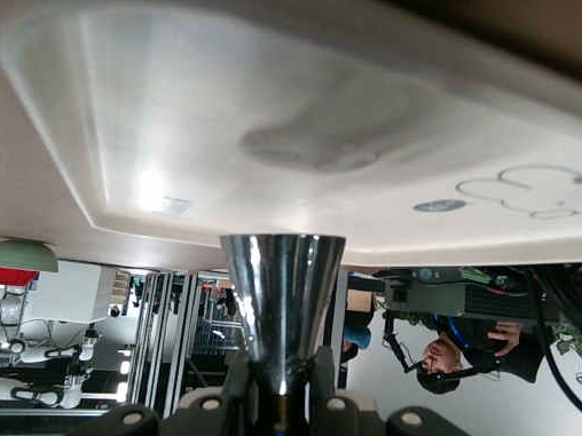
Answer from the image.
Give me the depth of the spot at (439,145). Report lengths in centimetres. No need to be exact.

12

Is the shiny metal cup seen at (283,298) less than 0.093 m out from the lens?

Nope

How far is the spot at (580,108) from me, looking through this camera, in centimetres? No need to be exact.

8

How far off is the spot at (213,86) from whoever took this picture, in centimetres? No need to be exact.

10

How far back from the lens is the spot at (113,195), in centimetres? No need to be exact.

25

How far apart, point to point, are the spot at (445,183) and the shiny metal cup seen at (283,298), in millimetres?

69

